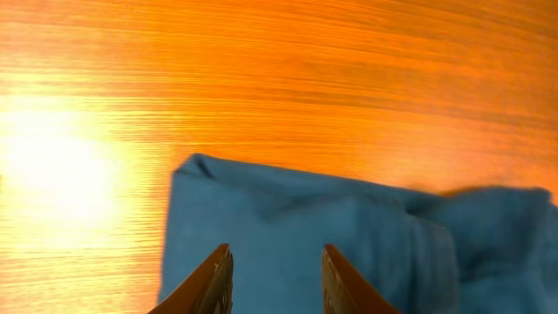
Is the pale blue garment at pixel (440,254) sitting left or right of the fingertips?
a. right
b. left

a

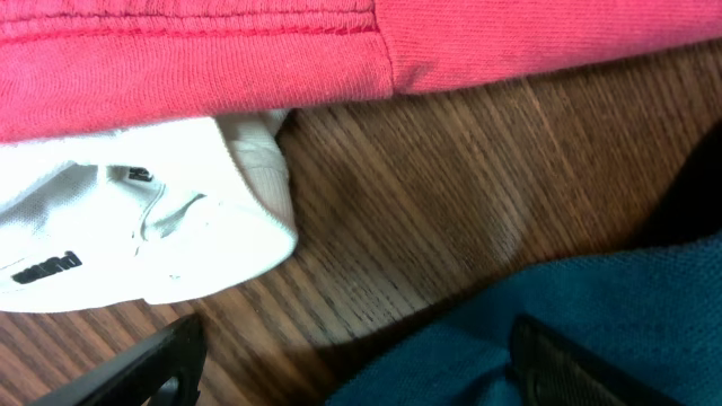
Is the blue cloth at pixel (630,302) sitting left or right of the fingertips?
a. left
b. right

b

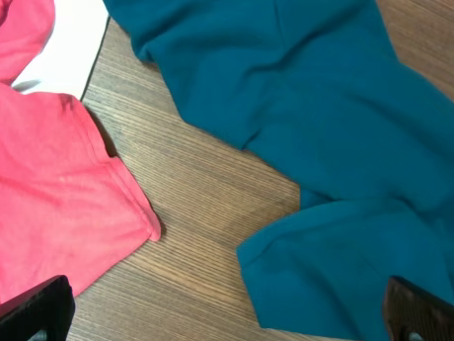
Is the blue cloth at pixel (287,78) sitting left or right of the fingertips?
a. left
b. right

b

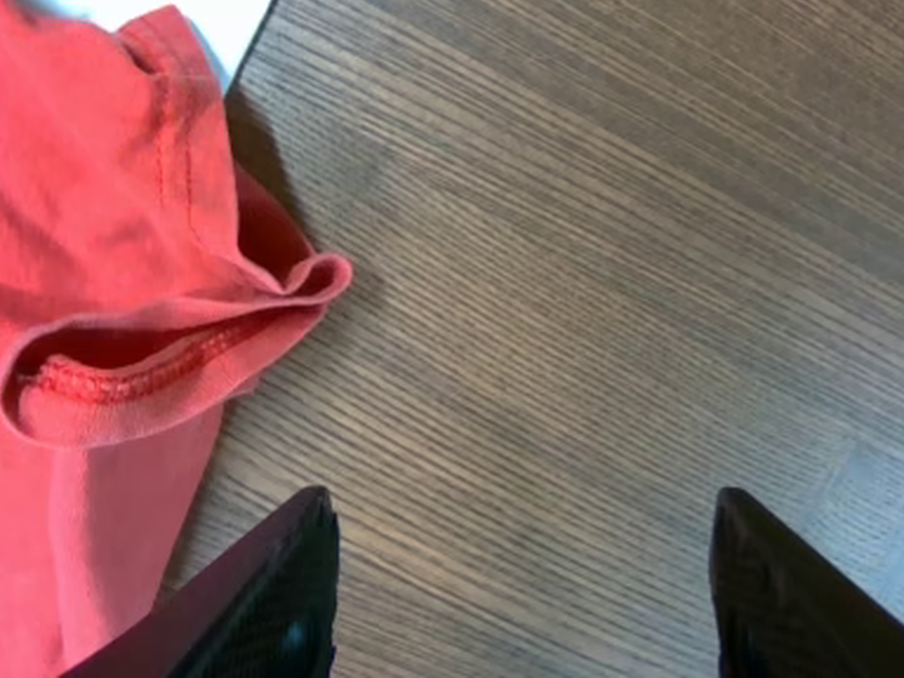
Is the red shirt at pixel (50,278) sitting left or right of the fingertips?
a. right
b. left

b

